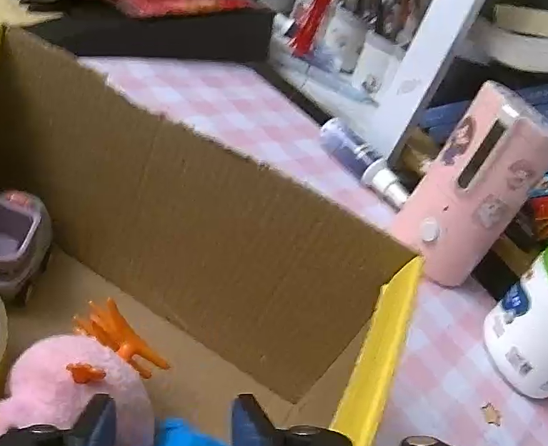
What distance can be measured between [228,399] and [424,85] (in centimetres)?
37.3

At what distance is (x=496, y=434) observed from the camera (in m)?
0.34

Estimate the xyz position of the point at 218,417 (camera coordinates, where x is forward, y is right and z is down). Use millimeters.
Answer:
(258, -26, 99)

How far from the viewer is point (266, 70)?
0.69m

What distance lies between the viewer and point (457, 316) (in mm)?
429

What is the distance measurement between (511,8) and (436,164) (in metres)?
0.21

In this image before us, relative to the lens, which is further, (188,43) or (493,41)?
(188,43)

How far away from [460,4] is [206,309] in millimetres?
384

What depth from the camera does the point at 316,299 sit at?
0.808ft

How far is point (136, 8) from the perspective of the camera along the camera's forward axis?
1.723 feet

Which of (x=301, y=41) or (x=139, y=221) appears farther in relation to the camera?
(x=301, y=41)

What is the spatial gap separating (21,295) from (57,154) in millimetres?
77

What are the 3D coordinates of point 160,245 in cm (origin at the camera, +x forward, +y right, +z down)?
(26.6, -5.7, 1.1)

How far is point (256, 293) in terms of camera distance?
0.26 meters

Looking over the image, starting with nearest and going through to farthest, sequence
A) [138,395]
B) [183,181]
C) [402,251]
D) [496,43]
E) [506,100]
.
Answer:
[138,395]
[402,251]
[183,181]
[506,100]
[496,43]

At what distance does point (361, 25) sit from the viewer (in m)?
0.74

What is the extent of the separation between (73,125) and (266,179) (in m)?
0.10

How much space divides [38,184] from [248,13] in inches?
17.39

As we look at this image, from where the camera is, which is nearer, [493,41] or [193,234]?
[193,234]

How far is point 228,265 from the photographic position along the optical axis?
0.842ft

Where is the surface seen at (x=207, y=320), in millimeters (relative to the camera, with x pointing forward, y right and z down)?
(279, -35, 52)

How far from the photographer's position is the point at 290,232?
0.24 metres

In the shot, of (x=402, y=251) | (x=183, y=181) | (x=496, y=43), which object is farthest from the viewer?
(x=496, y=43)
